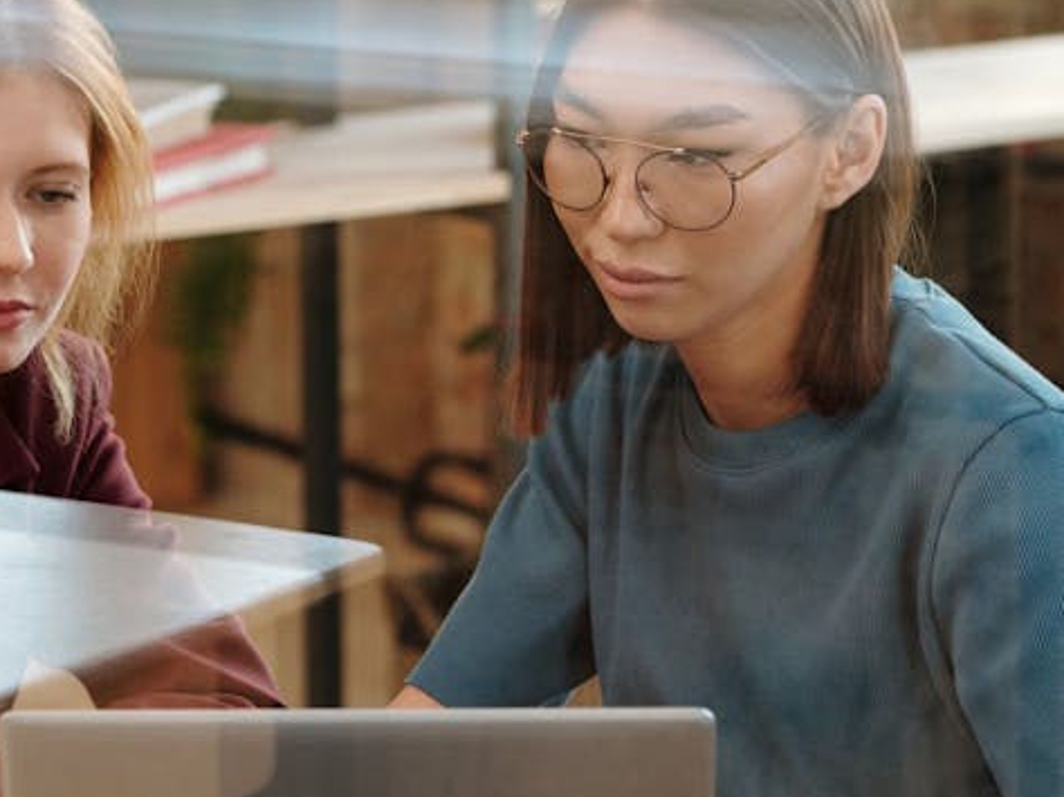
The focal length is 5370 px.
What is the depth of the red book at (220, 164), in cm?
258.3
